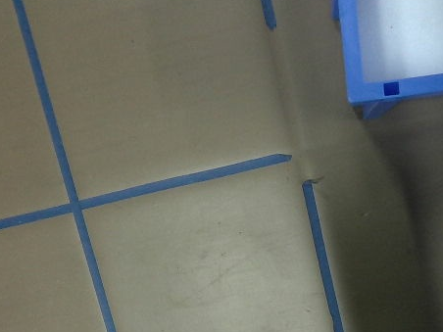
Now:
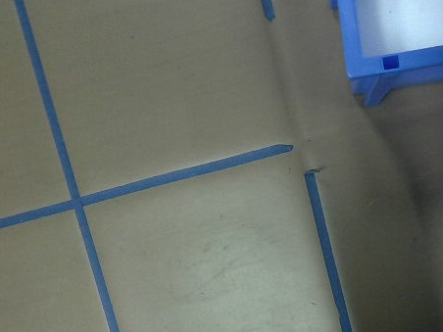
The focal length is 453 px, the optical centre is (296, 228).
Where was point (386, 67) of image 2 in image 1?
[386, 93]
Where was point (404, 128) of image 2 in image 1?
[402, 142]
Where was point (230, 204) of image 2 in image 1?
[228, 211]
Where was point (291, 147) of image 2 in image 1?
[290, 157]
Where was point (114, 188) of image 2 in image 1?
[112, 193]
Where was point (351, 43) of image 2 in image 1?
[353, 67]
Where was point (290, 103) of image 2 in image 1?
[290, 113]
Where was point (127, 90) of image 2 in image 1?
[127, 95]
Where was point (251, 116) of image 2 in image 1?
[251, 125]
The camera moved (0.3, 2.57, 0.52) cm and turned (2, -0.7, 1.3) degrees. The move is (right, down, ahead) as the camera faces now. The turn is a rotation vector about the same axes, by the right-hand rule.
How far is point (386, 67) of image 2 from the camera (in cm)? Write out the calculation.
In image 1: (386, 93)
Lens distortion: small
With the camera's turn undone = (386, 93) rotated by (-2, 0.7, -1.3) degrees = (388, 108)
Shift in y = 108 - 67 = 41 px
Pixels from centre = 108 - 228 = -120 px
Depth = (focal length · move down - pixels from centre · move ahead) / shift = (453 · 2.57 - (-120) · 0.52) / 41 = (1164.21 - (-62.4)) / 41 = 1226.61 / 41 = 29.9 cm
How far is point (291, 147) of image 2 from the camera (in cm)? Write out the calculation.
In image 1: (290, 157)
Lens distortion: small
With the camera's turn undone = (290, 157) rotated by (-2, 0.7, -1.3) degrees = (294, 173)
Shift in y = 173 - 147 = 26 px
Pixels from centre = 173 - 228 = -55 px
Depth = (focal length · move down - pixels from centre · move ahead) / shift = (453 · 2.57 - (-55) · 0.52) / 26 = (1164.21 - (-28.6)) / 26 = 1192.81 / 26 = 45.9 cm
